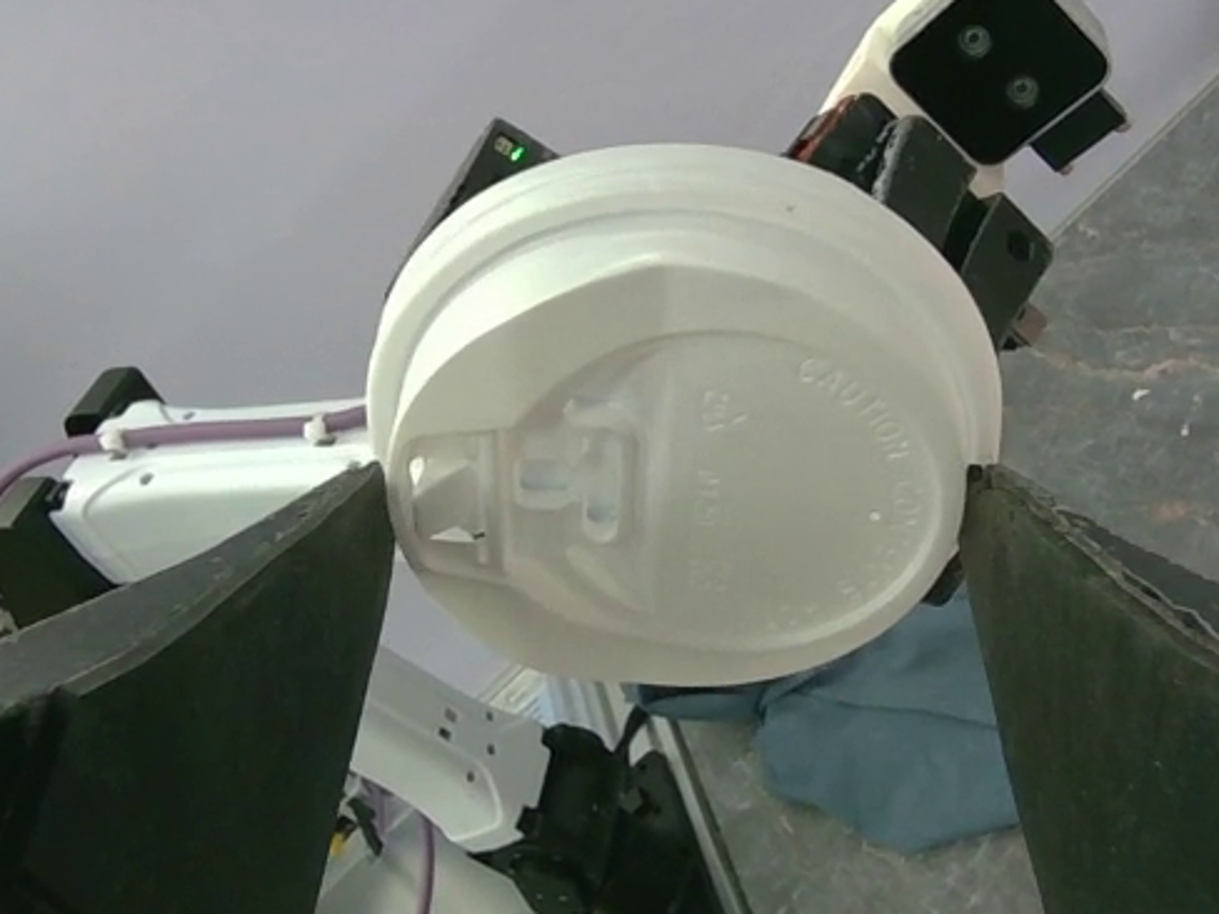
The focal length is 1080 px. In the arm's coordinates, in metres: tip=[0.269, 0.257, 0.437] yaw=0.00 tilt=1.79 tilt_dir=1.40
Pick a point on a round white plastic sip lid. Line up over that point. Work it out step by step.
Round white plastic sip lid: pixel (685, 373)
Going straight down, the gripper lands at: (672, 486)
Error right in the image ≈ 0.016 m
Error up in the image ≈ -0.005 m (measured parallel to the ground, though from here the point appears above the landing spot)
Image right, in the arm's axes = (cos(yaw), sin(yaw)) = (cos(0.00), sin(0.00)) = (1.000, 0.000)
Image up, in the arm's axes = (-sin(yaw), cos(yaw)) = (0.000, 1.000)
Move = error right × image right + error up × image up = 0.016 × (1.000, 0.000) + (-0.005) × (0.000, 1.000) = (0.016, -0.005) m
New position = tip + move = (0.269, 0.257) + (0.016, -0.005) = (0.285, 0.252) m
Distance to move = √(0.016² + (-0.005)²) = 0.017 m
Lined up before the move (within 0.02 m)? 0.017 < 0.02, so yes
